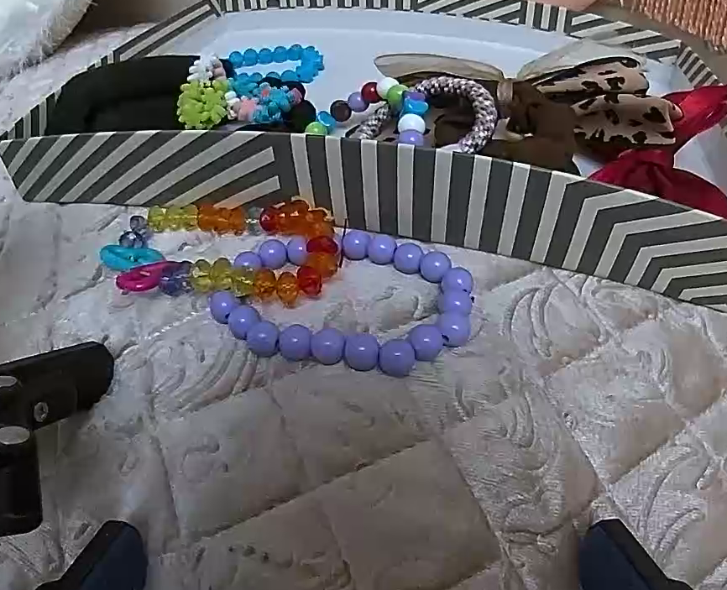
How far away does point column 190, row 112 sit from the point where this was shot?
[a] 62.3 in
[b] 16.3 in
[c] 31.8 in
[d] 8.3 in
d
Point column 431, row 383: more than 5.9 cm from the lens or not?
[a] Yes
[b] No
a
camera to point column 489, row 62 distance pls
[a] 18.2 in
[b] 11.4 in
b
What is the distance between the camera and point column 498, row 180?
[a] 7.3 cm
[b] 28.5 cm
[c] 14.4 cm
c
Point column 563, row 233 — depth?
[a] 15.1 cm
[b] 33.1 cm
a
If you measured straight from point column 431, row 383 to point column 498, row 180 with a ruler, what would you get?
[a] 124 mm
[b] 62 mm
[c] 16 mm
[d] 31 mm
b
